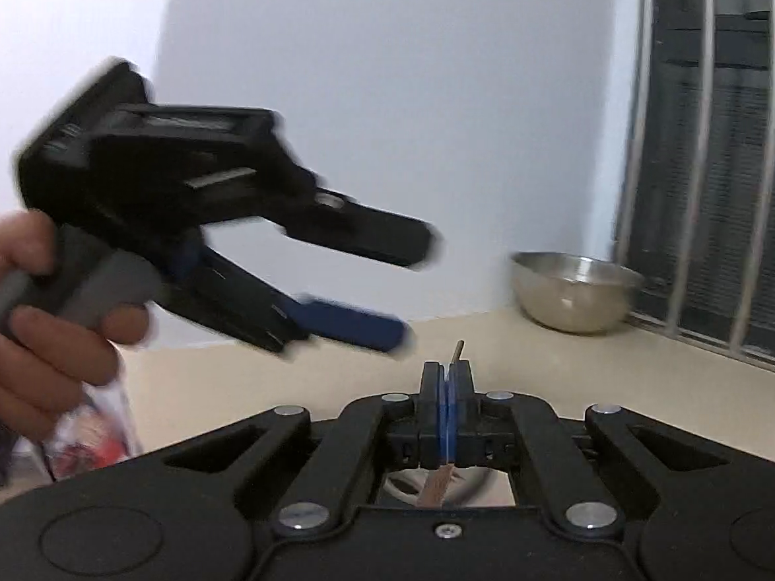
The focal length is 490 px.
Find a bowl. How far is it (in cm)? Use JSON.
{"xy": [574, 294], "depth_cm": 73.6}
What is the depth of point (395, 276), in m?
0.731
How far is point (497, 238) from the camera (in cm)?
84.9
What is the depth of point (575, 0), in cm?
82.7
